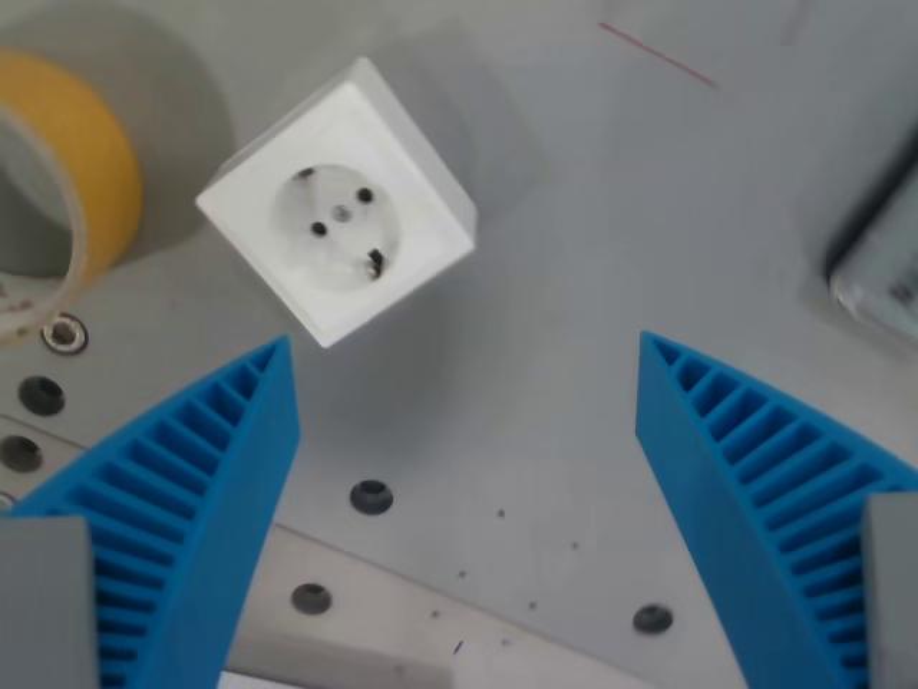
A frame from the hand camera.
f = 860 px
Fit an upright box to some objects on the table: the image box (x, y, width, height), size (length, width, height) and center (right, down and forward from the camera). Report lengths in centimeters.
1. white power socket: [198, 57, 278, 290]; [6.3, 6.2, 5.0]; [-3.6, -4.8, 28.3] cm

